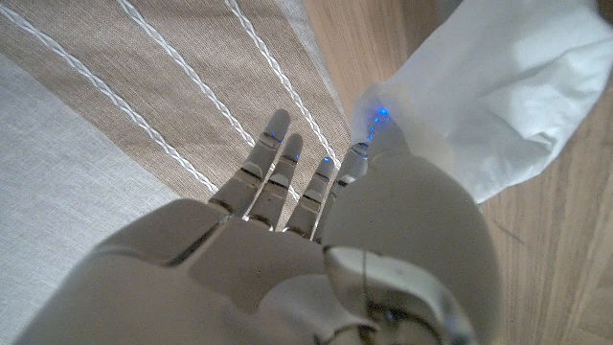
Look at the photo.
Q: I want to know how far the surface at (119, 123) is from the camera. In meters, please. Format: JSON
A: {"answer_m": 0.324}
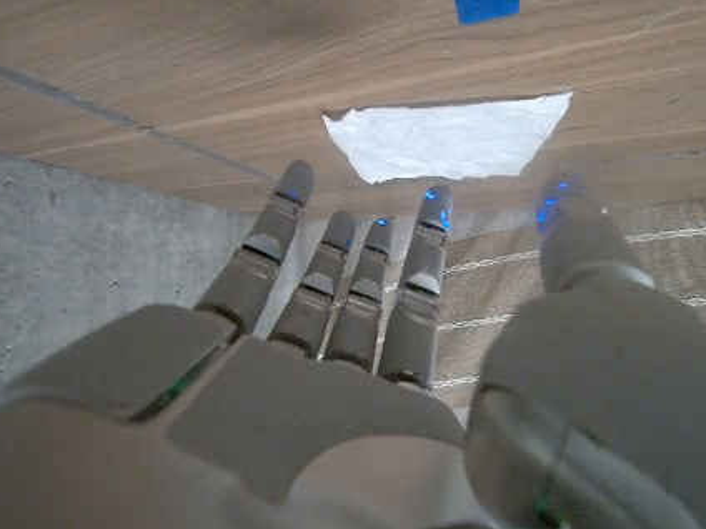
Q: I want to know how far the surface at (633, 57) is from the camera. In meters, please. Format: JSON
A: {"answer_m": 0.222}
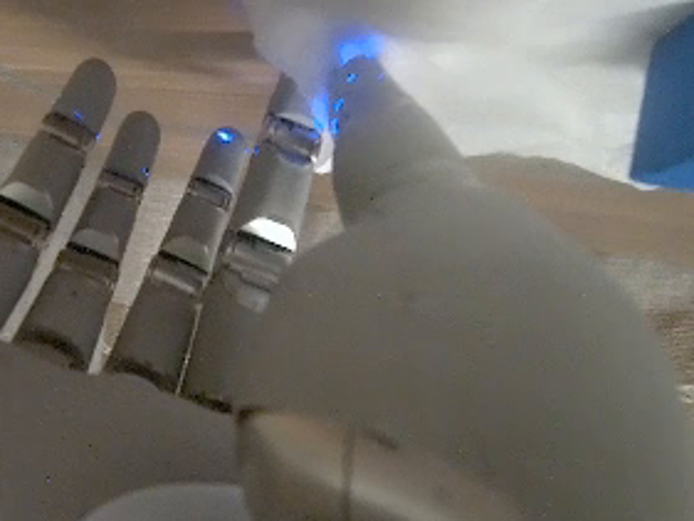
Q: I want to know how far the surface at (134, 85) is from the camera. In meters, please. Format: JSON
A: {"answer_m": 0.219}
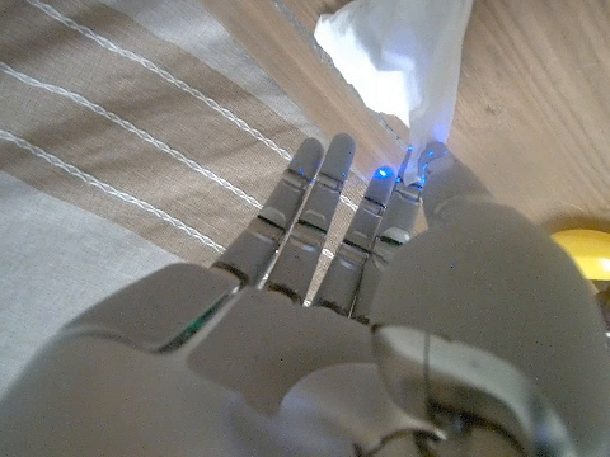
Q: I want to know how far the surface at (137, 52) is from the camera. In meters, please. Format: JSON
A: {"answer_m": 0.542}
